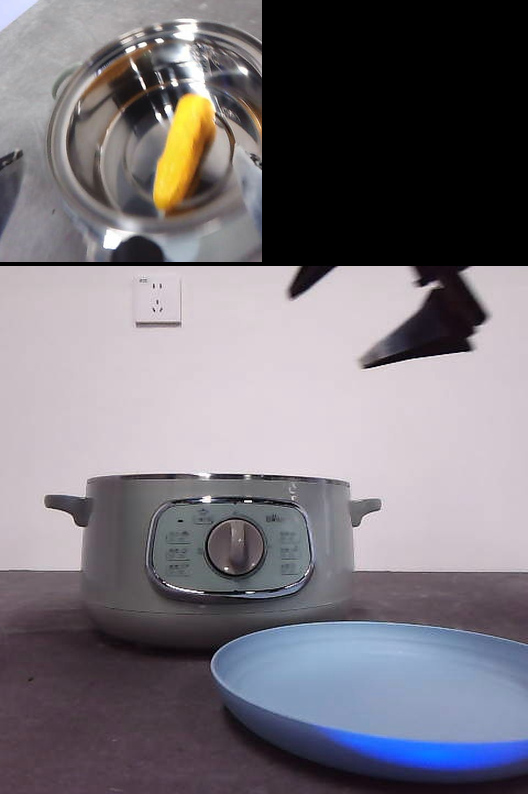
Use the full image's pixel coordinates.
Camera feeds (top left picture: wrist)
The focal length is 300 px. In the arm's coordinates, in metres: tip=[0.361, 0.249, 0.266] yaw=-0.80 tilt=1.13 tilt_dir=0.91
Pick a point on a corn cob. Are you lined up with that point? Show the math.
Corn cob: at (184, 151)
Going straight down, the gripper lands at: (176, 244)
Error right in the image ≈ 0.012 m
Error up in the image ≈ 0.098 m
Image right, in the arm's axes = (cos(yaw), sin(yaw)) = (cos(-0.80), sin(-0.80)) = (0.697, -0.717)
Image up, in the arm's axes = (-sin(yaw), cos(yaw)) = (0.717, 0.697)
Move = error right × image right + error up × image up = 0.012 × (0.697, -0.717) + 0.098 × (0.717, 0.697) = (0.079, 0.060) m
New position = tip + move = (0.361, 0.249) + (0.079, 0.060) = (0.440, 0.309) m
Distance to move = √(0.079² + 0.060²) = 0.099 m
Lined up (within 0.02 m)? 0.099 ≥ 0.02, so no
